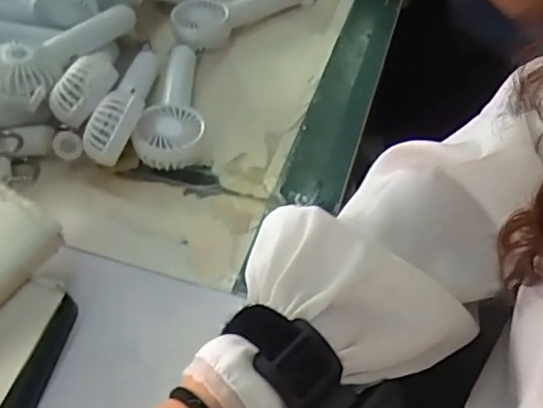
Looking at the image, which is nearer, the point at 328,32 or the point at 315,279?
the point at 315,279

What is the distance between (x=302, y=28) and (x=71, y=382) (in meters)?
0.39

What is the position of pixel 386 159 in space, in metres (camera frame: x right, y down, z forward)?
(0.072, -0.027, 0.337)

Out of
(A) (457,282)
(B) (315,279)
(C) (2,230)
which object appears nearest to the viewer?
(B) (315,279)

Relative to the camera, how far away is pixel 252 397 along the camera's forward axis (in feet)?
0.81

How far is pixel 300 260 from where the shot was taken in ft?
0.91

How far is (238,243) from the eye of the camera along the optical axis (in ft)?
1.32

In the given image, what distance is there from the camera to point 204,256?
0.40m

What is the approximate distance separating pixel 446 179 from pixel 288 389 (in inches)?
5.63

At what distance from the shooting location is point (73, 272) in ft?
1.27

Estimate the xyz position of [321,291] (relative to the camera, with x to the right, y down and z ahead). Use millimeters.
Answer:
(25, 43, 271)

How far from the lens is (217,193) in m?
0.43

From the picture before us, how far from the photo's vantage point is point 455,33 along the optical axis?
0.79 meters

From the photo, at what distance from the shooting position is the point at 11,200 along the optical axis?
14.38 inches

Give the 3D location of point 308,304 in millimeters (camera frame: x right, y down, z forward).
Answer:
(18, 49, 270)

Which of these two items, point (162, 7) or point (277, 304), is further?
point (162, 7)

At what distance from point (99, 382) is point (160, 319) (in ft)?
0.17

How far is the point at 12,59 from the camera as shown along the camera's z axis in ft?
1.38

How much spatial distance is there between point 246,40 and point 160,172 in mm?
193

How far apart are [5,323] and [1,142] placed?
0.558 feet

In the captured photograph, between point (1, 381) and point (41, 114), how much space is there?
0.726 feet

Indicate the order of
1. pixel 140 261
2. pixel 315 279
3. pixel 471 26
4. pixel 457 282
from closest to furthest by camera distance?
1. pixel 315 279
2. pixel 457 282
3. pixel 140 261
4. pixel 471 26

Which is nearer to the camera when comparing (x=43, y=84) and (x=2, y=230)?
(x=2, y=230)
